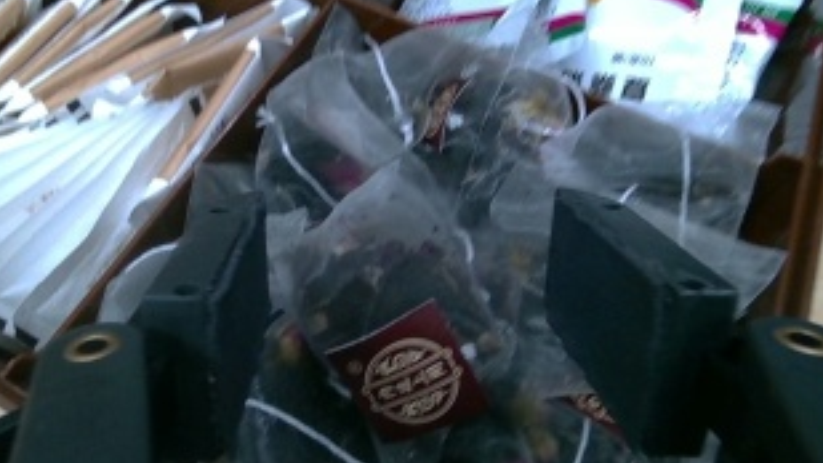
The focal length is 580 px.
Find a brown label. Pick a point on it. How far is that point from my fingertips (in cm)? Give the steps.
Where the fingertips would meet: pixel (404, 225), depth ≈ 11.2 cm
Brown label: pixel (403, 371), depth ≈ 11.0 cm
Ahead = object depth - fingertip depth = 11.0 - 11.2 = -0.2 cm
Right of the fingertips ≈ 0.0 cm
Down from the fingertips ≈ 2.8 cm
Straight-line distance = √(ahead² + right² + down²) = √((-0.2)² + 0.0² + 2.8²) = 2.8 cm
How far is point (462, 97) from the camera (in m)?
0.146
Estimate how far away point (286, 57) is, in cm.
15.3
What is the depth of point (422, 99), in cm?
14.6
